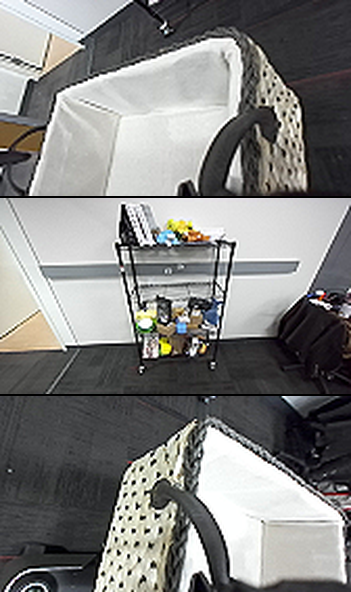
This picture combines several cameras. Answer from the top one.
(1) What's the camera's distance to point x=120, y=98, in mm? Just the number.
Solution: 351
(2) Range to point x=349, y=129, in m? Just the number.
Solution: 0.654
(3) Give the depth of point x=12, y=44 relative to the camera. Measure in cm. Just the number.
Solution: 263.5
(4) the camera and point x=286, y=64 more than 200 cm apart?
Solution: No
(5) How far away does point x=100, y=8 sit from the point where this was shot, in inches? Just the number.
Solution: 64.5
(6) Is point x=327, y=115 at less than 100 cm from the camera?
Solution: Yes
